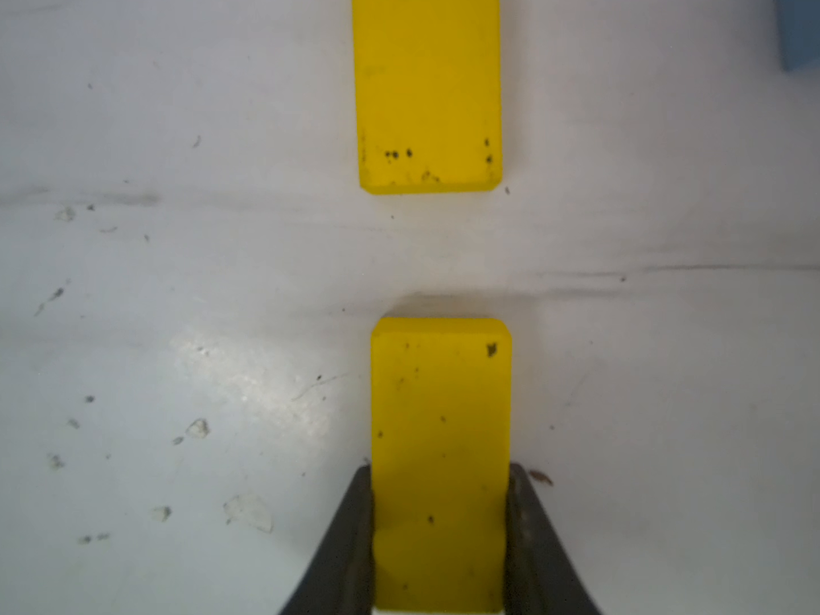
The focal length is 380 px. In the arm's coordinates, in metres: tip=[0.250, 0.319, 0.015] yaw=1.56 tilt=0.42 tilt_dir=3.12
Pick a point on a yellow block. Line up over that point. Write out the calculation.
Yellow block: at (441, 397)
Spot straight below the gripper: (437, 493)
Offset right in the image ≈ 0.001 m
Offset up in the image ≈ 0.028 m
Image right, in the arm's axes = (cos(yaw), sin(yaw)) = (cos(1.56), sin(1.56)) = (0.011, 1.000)
Image up, in the arm's axes = (-sin(yaw), cos(yaw)) = (-1.000, 0.011)
Move = offset right × image right + offset up × image up = 0.001 × (0.011, 1.000) + 0.028 × (-1.000, 0.011) = (-0.028, 0.001) m
Goal = tip + move = (0.250, 0.319) + (-0.028, 0.001) = (0.222, 0.320) m
Length of the move = √((-0.028)² + 0.001²) = 0.028 m
Already lined up (within 0.02 m)? 0.028 ≥ 0.02, so no
